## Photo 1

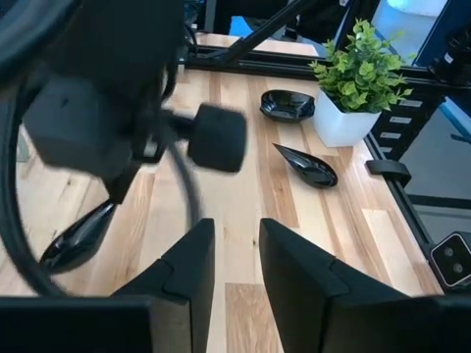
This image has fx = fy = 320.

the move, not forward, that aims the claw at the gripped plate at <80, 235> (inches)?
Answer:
left 4.9 inches; down 3.4 inches
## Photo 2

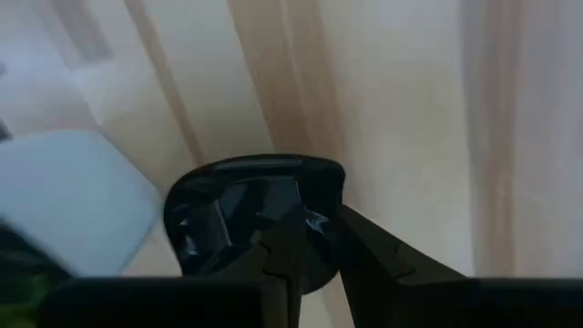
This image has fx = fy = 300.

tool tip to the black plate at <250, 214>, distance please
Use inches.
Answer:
roughly 1.5 inches
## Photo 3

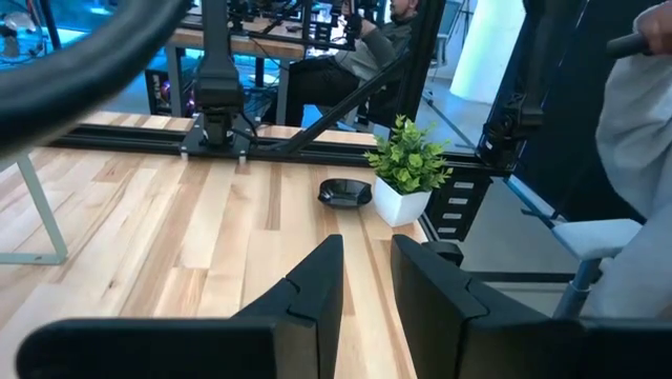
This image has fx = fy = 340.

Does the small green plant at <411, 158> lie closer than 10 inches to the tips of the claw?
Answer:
no
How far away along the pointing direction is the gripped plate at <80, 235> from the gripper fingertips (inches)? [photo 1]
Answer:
roughly 5.9 inches
